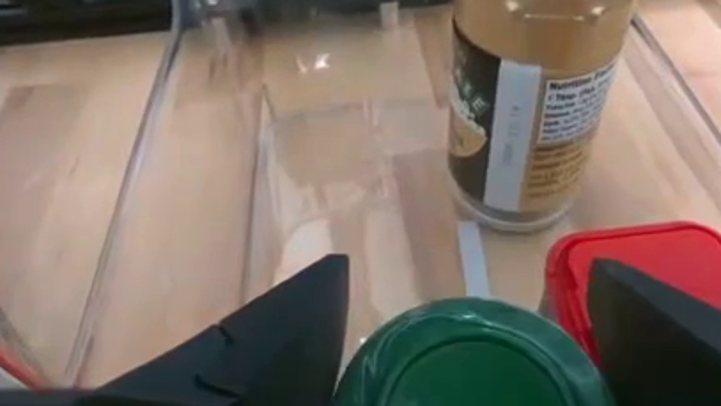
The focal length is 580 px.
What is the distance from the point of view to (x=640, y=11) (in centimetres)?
34.4

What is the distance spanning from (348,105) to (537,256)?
0.13m

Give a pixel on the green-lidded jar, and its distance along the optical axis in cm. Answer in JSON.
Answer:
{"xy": [465, 396], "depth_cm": 8.8}

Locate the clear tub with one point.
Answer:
(220, 70)

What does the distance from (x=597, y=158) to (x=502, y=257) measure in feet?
0.26

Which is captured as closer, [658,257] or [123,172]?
[658,257]

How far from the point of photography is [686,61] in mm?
308

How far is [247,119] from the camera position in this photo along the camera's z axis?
0.31 meters

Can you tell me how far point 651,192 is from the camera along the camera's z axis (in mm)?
251

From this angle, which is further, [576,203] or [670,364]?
[576,203]

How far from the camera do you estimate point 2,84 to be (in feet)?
1.13

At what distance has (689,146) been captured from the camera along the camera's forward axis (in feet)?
0.87

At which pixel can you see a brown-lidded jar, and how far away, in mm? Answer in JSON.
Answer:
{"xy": [541, 70], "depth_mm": 172}

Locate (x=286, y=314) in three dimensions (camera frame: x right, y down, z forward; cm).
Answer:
(-1.0, 1.5, 8.0)

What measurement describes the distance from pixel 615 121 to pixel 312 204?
6.28 inches

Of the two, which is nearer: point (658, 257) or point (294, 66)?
point (658, 257)

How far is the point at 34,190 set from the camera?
28.7cm

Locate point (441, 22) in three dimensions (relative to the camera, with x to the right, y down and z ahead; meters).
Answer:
(0.051, -0.113, 0.350)

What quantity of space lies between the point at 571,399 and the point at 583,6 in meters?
0.11

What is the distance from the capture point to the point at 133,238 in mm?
262
